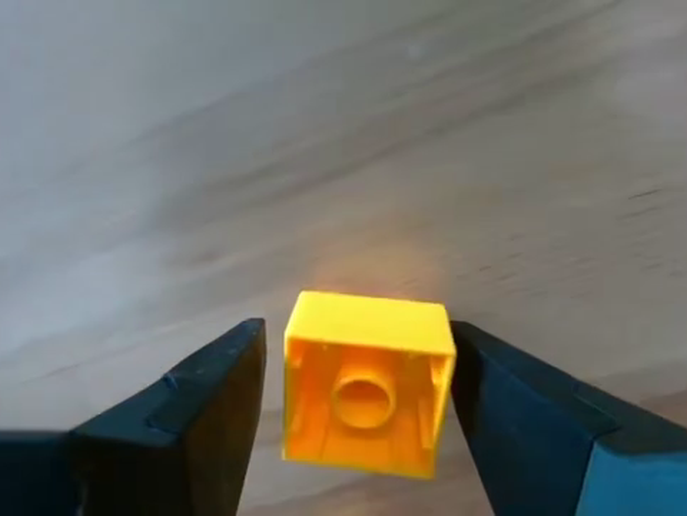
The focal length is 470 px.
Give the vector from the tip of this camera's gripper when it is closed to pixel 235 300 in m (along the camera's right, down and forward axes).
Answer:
(-0.032, -0.010, 0.003)

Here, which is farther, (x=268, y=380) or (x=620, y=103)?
(x=268, y=380)

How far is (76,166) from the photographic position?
0.339 feet

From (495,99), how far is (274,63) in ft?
0.144

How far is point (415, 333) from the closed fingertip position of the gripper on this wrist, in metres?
0.020

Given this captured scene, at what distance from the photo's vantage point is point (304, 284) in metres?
0.109

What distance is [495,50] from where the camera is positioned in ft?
0.288

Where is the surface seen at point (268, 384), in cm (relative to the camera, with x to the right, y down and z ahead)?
(-2.0, 3.3, 12.2)

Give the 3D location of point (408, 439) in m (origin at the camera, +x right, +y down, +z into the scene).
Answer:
(0.013, 0.036, 0.093)

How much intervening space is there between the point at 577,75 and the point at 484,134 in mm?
19

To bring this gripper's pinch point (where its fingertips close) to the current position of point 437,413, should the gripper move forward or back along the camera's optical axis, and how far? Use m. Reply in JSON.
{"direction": "back", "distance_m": 0.021}

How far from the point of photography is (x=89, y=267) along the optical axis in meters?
0.113

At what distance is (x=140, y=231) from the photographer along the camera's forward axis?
10.8 centimetres

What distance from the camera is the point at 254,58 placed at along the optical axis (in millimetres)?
92

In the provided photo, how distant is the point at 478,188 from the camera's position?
0.098 m

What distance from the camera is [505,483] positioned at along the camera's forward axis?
80 mm

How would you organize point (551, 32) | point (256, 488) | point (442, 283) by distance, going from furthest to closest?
1. point (256, 488)
2. point (442, 283)
3. point (551, 32)

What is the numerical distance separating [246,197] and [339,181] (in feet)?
0.069

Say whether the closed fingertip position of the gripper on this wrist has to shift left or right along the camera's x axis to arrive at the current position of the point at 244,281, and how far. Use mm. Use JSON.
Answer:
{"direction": "left", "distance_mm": 29}

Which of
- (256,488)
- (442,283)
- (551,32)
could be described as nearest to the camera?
(551,32)

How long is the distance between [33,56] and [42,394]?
0.304 feet

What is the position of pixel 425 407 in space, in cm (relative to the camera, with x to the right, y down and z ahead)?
(1.6, 2.9, 9.2)

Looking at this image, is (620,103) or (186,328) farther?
(186,328)

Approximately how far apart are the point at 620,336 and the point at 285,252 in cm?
7.8

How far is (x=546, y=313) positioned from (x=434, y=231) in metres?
0.032

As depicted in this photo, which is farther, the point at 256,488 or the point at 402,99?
the point at 256,488

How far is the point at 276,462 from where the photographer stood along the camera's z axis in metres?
0.131
